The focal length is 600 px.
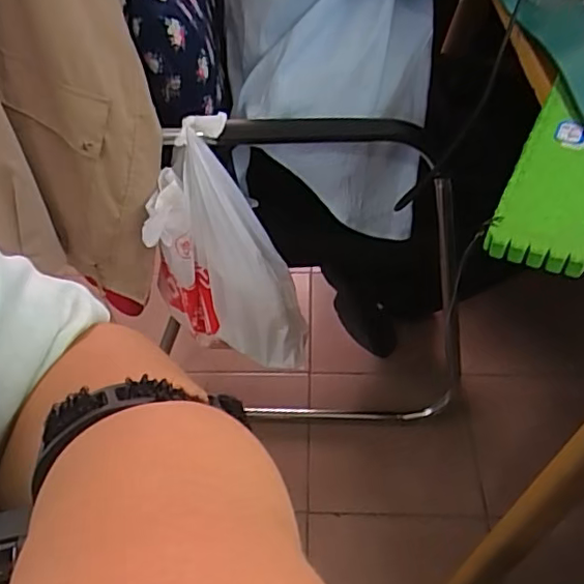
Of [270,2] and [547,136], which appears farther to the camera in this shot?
[270,2]

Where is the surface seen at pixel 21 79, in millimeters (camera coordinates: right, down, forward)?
(-320, -250, 717)

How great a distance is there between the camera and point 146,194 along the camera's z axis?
78.9cm

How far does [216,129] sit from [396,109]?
23.8cm

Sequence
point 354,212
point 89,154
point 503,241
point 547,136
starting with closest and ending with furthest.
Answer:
point 503,241, point 547,136, point 89,154, point 354,212

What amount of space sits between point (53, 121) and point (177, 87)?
0.174 meters

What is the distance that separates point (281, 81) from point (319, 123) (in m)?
0.075

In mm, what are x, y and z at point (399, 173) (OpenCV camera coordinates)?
(148, -163, 842)

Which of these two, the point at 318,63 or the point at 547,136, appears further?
the point at 318,63

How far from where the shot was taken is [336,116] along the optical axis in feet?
2.641

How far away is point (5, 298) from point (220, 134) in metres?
0.613

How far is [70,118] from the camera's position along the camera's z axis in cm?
73.7

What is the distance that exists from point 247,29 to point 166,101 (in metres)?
0.165

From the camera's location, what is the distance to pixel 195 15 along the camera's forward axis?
0.857m

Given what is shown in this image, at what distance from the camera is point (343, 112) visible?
807 millimetres

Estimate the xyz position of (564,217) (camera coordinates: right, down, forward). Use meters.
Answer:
(0.172, -0.046, 0.385)

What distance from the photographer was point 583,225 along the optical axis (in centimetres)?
38.0

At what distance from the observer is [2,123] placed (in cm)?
71.4

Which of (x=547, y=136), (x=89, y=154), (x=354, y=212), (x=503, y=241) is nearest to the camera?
(x=503, y=241)

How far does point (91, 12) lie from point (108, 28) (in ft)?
0.095

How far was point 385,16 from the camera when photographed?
0.780 meters

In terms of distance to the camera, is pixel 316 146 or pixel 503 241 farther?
pixel 316 146

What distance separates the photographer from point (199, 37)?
0.830m
